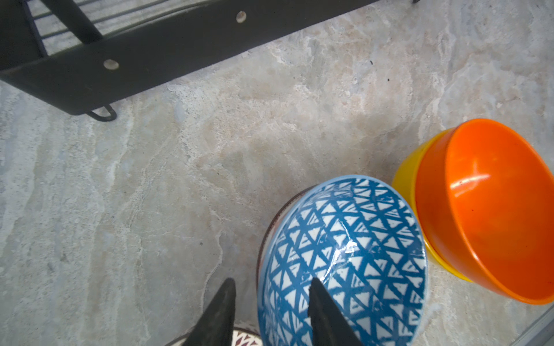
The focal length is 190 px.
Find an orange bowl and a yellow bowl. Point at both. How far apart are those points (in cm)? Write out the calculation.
Orange bowl: pixel (485, 180), depth: about 15.8 cm
Yellow bowl: pixel (404, 178), depth: about 15.5 cm
Difference in the image plane: about 6.9 cm
Depth difference = 15.8 - 15.5 = 0.3 cm
Straight-line distance = sqrt(difference in the image plane^2 + depth difference^2) = sqrt(6.9^2 + 0.3^2) = 6.9 cm
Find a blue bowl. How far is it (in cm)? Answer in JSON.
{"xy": [347, 238], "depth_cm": 15.0}
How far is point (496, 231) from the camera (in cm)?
15.9
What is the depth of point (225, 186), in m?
0.184
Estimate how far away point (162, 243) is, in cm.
17.2
